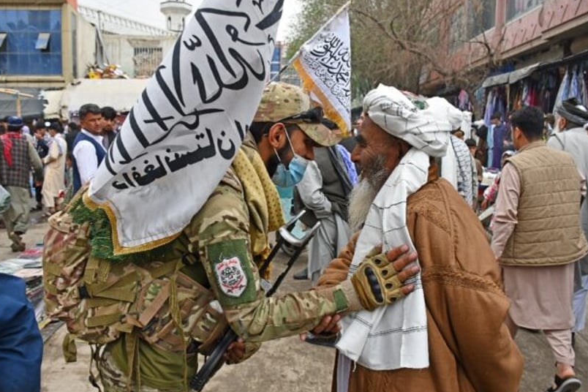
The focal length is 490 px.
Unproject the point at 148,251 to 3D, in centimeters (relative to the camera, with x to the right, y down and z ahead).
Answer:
(-47, 18, 157)

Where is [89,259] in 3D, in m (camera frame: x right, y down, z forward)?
(-0.68, 0.21, 1.61)

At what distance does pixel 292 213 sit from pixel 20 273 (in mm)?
3050

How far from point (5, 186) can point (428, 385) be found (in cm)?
752

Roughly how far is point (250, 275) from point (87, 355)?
303cm

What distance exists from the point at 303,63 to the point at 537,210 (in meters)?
2.91

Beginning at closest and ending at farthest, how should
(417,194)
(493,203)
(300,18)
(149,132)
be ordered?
1. (149,132)
2. (417,194)
3. (493,203)
4. (300,18)

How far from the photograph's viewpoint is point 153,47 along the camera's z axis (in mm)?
36344

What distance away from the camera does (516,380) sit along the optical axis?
1587 millimetres

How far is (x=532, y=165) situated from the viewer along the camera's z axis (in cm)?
328

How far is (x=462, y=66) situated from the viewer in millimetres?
18872

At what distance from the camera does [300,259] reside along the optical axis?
6.76 metres

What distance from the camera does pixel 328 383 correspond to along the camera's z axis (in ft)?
11.6

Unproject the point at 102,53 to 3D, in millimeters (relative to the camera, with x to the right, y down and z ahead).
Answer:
(-12746, -9440, 32271)

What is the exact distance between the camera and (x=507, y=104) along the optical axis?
46.3 feet

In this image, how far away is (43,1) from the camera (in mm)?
23964

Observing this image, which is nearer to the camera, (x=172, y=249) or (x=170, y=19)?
(x=172, y=249)

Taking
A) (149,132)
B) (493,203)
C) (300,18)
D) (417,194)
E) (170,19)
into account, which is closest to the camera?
(149,132)

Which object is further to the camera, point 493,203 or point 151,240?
point 493,203

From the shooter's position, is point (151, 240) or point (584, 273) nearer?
point (151, 240)

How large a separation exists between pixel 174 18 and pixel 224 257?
64.2m

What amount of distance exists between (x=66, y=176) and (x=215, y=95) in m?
9.18

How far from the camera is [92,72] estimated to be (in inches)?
1017
